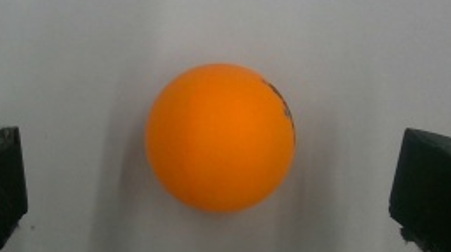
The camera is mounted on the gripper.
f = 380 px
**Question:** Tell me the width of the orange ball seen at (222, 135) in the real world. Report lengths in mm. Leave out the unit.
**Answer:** 39

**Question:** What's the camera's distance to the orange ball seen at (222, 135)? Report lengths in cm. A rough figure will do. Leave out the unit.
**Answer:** 9

